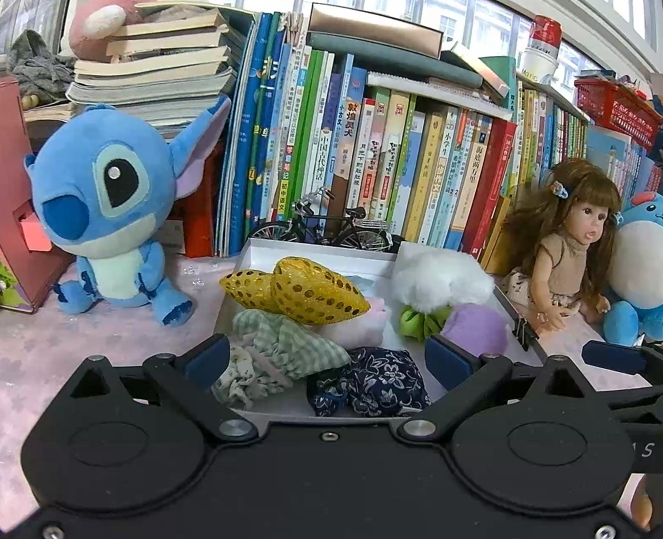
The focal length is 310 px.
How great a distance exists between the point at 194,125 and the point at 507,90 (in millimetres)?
389

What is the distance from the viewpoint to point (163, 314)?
0.811 feet

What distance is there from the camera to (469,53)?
0.299 metres

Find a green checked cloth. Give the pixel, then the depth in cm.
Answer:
(281, 345), 20.7 cm

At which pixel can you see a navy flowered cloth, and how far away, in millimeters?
(374, 383), 205 millimeters

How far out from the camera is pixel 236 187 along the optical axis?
0.339 m

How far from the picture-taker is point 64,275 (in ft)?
0.891

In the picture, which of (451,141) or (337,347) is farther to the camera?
(451,141)

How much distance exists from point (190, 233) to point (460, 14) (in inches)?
26.78

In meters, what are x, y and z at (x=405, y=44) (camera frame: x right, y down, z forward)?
(0.088, -0.265, 0.294)

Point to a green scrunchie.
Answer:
(420, 324)

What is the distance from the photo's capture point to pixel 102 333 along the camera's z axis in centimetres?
22.4

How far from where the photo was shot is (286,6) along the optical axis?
1.503 ft

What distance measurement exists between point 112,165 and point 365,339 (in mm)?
233

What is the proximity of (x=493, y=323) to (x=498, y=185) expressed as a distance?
0.233m

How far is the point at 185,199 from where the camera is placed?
317 millimetres

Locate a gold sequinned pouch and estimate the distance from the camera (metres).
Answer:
(306, 290), 0.203 metres

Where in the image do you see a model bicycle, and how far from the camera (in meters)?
(327, 227), 0.394 meters

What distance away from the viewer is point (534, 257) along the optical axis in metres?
0.357

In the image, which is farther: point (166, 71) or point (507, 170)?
point (507, 170)

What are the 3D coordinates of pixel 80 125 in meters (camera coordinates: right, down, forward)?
(-0.191, -0.108, 0.162)

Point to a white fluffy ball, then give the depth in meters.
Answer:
(441, 278), 0.269 meters

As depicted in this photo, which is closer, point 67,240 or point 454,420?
point 454,420
